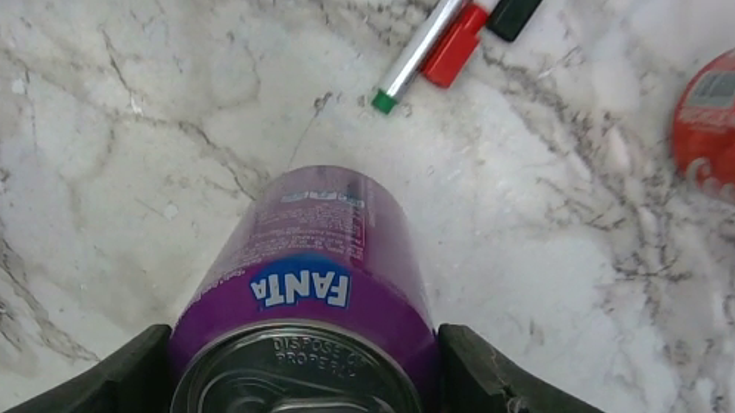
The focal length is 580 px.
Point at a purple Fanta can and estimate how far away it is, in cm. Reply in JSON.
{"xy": [304, 344], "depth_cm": 11.4}
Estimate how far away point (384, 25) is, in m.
0.239
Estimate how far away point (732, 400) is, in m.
0.288
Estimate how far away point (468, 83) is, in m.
0.245
